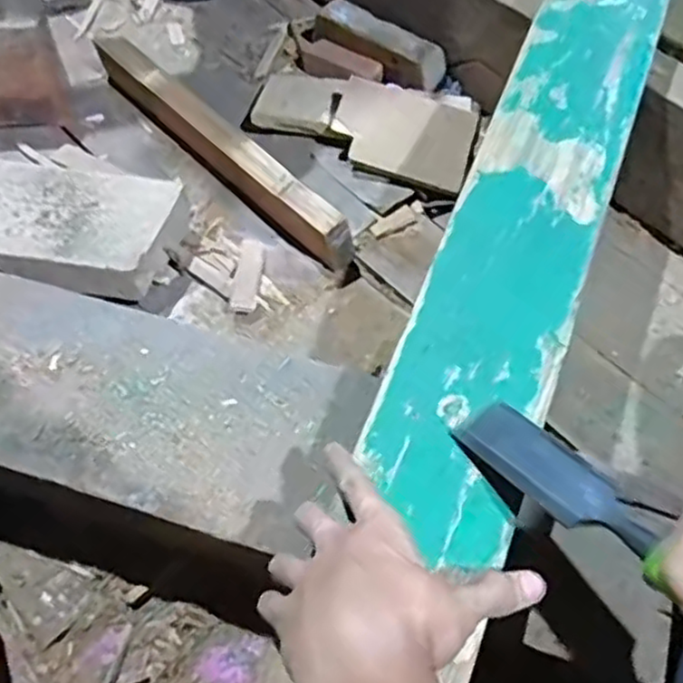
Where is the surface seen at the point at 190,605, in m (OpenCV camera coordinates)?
(-0.107, 0.187, 0.503)

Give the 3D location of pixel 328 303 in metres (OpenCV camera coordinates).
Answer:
(-0.012, -0.036, 0.656)

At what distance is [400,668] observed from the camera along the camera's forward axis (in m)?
0.252

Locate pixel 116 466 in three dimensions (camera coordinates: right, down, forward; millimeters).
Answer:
(-149, 83, 470)

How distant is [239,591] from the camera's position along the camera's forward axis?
497 millimetres

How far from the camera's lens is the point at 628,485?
47.2cm

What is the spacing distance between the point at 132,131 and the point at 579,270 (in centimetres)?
53.3

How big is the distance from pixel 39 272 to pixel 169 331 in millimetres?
163

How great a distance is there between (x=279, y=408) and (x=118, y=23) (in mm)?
657

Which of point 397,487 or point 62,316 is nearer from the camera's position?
point 397,487

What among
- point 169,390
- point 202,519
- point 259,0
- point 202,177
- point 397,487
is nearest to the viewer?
point 397,487

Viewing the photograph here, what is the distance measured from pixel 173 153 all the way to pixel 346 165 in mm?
187

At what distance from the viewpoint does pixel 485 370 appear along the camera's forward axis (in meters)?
0.439

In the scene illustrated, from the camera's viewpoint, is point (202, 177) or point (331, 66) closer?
point (202, 177)

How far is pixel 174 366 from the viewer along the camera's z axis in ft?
1.689

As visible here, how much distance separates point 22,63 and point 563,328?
611 mm

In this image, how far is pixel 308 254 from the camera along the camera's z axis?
2.233 ft

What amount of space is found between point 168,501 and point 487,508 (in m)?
0.204

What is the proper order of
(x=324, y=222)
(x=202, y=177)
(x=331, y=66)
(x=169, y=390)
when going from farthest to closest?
(x=331, y=66) → (x=202, y=177) → (x=324, y=222) → (x=169, y=390)

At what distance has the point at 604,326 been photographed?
63.6cm

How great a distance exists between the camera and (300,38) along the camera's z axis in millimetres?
876

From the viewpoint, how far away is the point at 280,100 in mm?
760
